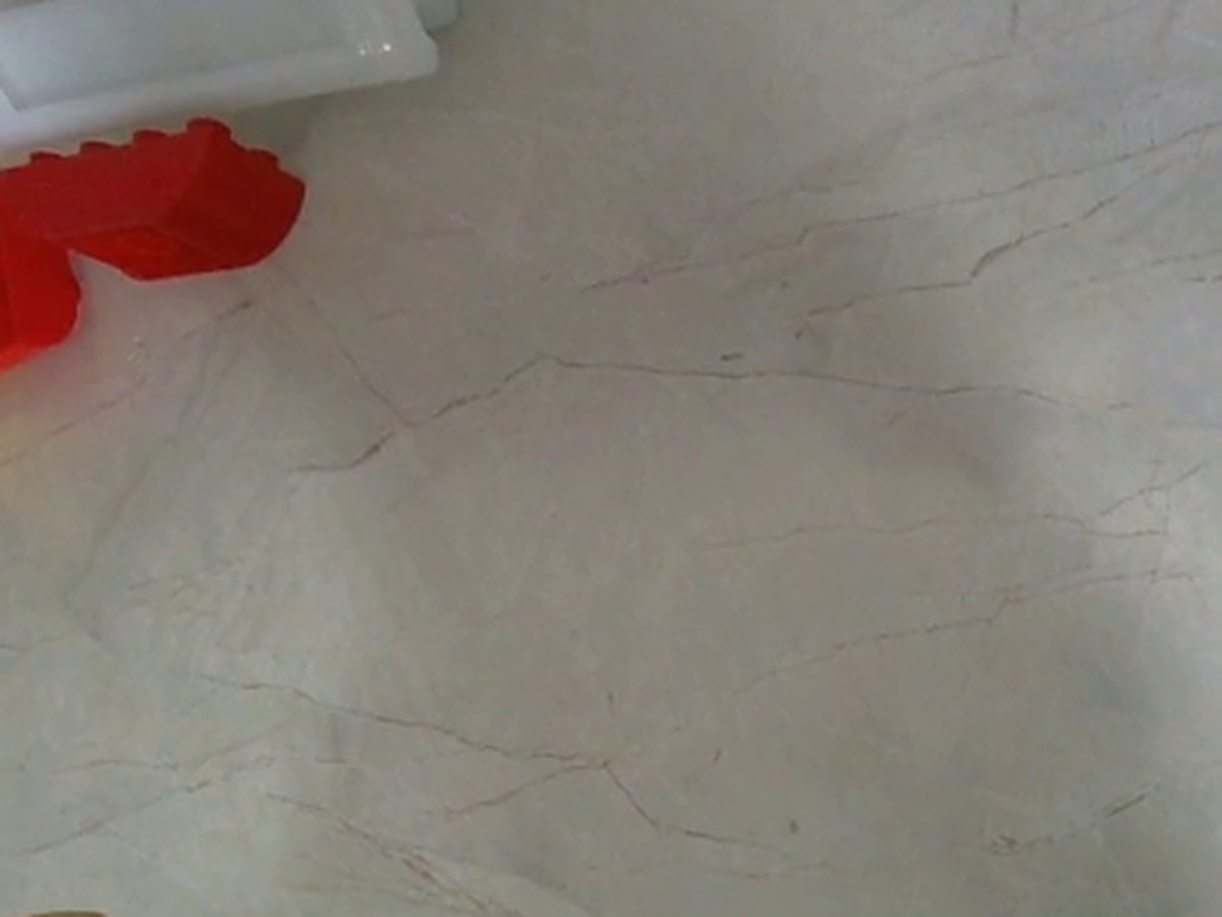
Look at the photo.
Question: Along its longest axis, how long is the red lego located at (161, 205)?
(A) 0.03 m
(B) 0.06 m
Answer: (B) 0.06 m

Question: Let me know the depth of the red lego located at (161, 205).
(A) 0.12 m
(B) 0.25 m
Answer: (B) 0.25 m

